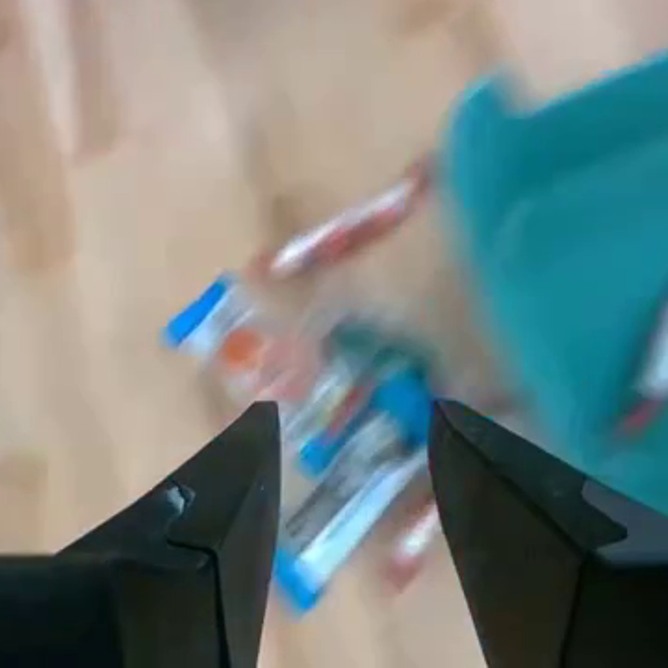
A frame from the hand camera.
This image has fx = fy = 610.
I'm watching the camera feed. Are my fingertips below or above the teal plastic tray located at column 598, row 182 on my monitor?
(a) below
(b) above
a
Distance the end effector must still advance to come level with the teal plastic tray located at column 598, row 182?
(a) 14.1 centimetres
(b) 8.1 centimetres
a
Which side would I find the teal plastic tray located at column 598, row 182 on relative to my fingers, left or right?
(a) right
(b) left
a
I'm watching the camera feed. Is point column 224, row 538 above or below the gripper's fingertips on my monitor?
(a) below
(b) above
a
